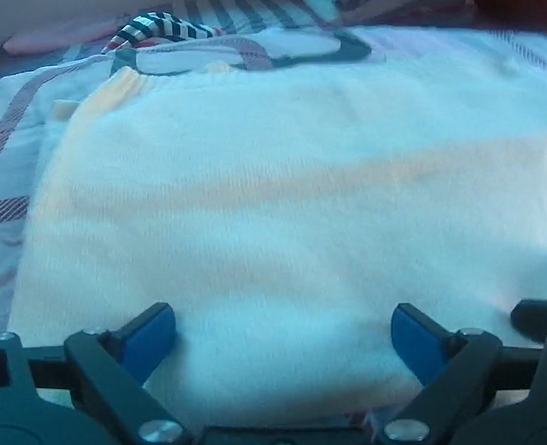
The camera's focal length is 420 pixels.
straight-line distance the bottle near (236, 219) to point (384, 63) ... Not in view.
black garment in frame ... No.
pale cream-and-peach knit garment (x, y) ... (295, 191)
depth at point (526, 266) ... 173 mm.
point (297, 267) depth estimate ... 178 mm.
